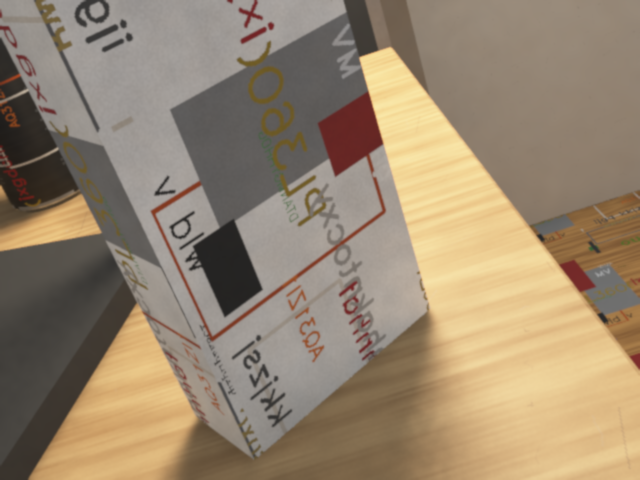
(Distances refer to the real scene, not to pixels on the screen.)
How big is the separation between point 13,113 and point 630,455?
428mm

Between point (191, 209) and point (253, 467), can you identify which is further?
point (253, 467)

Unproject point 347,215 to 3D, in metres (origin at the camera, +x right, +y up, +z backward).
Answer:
(0.010, 0.009, -0.277)

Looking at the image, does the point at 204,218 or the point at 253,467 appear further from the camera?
the point at 253,467

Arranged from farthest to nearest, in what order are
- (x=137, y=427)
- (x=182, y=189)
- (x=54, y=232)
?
(x=54, y=232) → (x=137, y=427) → (x=182, y=189)

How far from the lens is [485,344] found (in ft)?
0.95

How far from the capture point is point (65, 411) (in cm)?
32.9

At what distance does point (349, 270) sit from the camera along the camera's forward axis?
0.932 ft

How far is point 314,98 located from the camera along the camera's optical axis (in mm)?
257

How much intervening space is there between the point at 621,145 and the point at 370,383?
5.366 ft

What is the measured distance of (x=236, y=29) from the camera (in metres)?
0.23

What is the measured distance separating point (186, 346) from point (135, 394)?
0.08m

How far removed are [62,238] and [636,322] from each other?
4.060ft

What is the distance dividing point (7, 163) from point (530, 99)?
136.1 cm

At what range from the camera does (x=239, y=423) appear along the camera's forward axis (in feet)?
0.87

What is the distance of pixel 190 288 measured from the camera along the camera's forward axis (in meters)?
0.24

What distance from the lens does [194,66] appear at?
0.23m

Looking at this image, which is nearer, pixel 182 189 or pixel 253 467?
pixel 182 189

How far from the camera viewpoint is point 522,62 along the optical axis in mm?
1642

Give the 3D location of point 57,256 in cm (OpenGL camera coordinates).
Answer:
(-14.6, -0.9, -43.3)

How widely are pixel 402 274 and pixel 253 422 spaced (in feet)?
0.27

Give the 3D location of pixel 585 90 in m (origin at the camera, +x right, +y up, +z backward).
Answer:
(0.575, 0.324, -1.689)

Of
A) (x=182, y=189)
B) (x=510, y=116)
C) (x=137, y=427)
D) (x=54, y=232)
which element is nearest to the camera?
(x=182, y=189)
